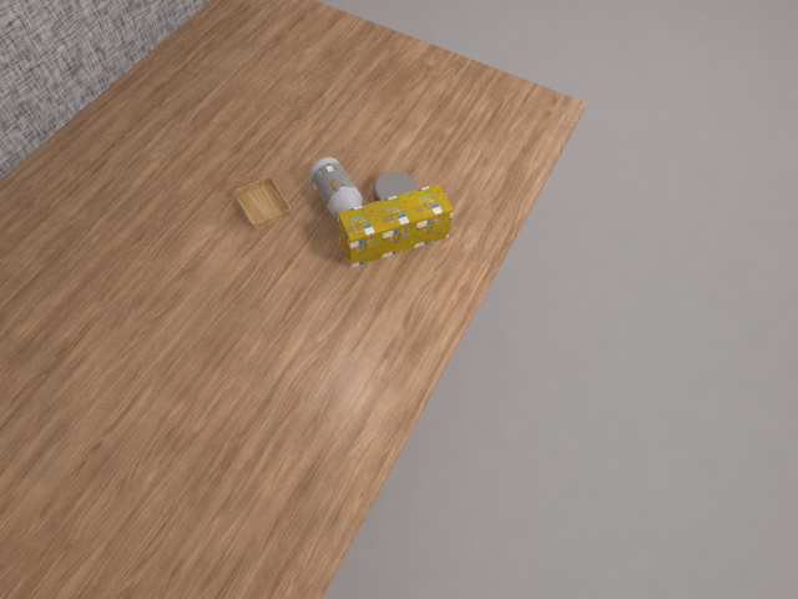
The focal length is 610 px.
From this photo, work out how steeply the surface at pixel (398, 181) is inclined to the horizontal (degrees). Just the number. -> 0
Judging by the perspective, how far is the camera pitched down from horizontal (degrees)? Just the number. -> 59
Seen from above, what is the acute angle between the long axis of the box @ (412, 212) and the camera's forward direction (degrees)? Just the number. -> 63
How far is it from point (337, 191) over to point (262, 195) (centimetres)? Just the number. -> 16.9
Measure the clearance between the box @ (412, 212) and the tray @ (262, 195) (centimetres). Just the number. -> 11.3
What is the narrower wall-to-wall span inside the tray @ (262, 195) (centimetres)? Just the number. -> 7.5
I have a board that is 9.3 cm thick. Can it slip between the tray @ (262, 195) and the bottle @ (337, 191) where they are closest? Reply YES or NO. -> NO
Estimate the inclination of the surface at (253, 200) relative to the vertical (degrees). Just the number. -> 90
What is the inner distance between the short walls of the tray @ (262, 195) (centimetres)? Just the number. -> 9.0
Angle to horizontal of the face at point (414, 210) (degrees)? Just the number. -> 0
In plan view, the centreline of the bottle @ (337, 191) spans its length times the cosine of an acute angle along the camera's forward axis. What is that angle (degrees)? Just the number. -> 34
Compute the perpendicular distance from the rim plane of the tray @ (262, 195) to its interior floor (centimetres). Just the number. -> 1.8
